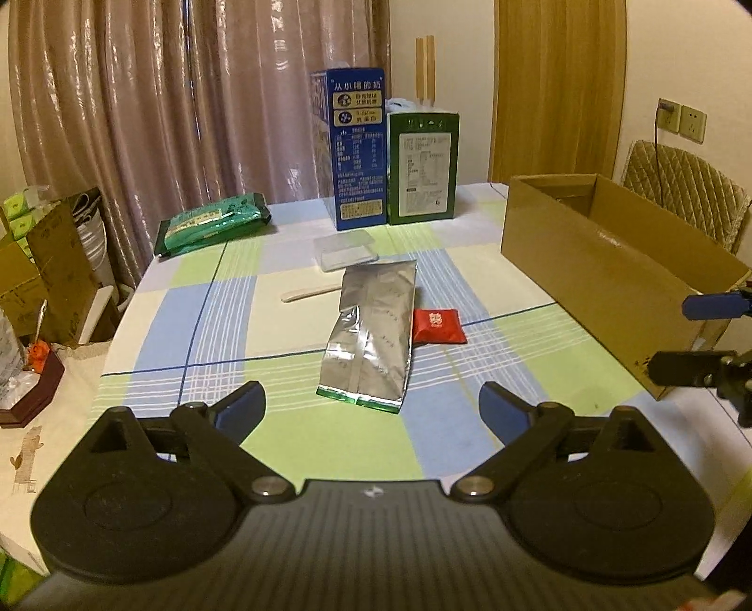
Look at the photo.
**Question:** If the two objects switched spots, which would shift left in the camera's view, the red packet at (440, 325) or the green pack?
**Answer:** the red packet

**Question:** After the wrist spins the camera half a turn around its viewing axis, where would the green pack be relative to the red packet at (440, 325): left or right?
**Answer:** right

